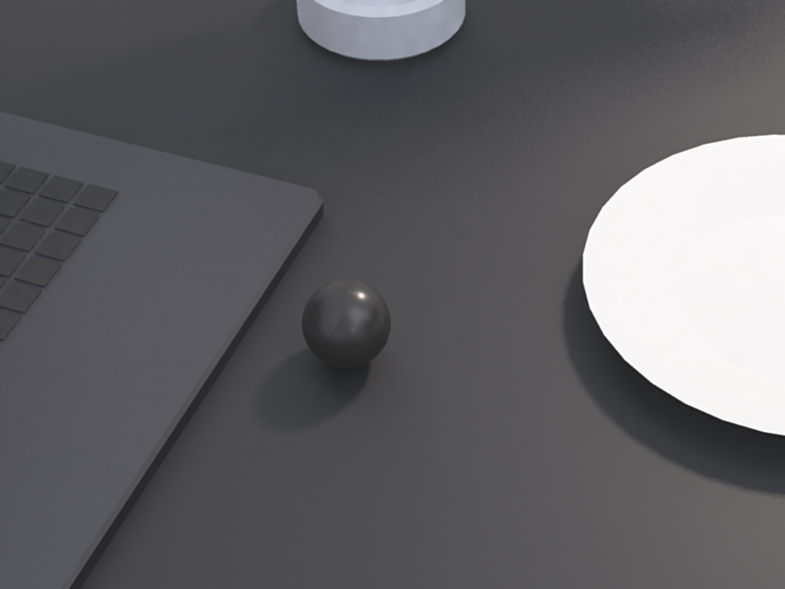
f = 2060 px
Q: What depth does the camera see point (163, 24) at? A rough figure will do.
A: 1123 mm.
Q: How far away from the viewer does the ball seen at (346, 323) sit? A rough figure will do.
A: 898 mm.
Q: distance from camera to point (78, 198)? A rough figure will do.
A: 996 mm.
